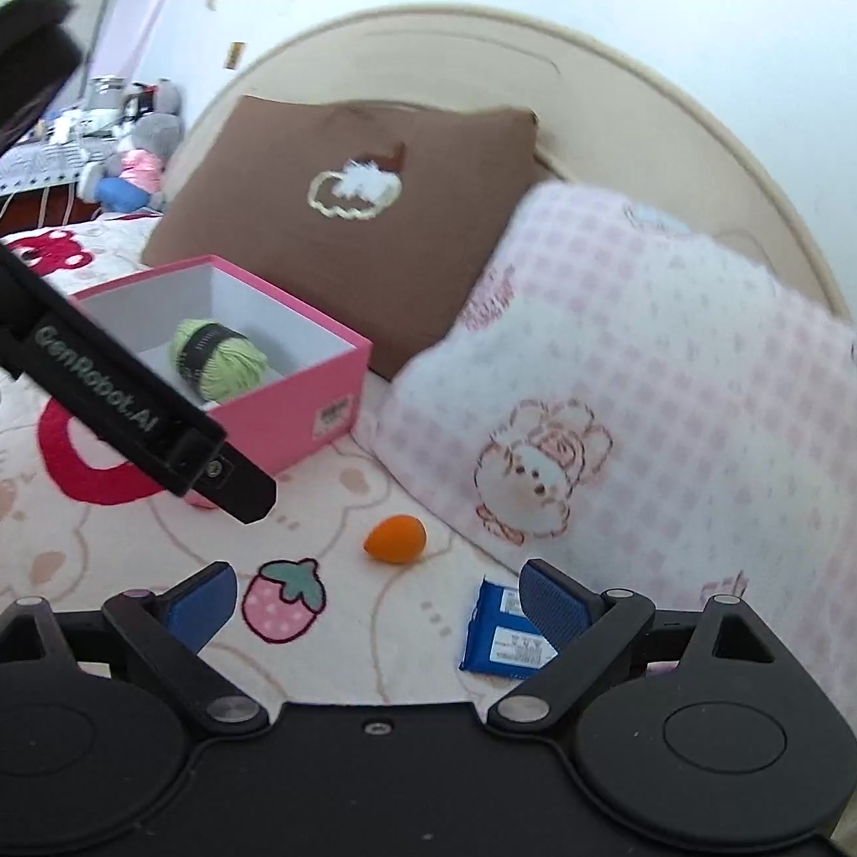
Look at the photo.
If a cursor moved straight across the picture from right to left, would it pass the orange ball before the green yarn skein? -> Yes
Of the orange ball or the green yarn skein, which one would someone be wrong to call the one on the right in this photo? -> The green yarn skein
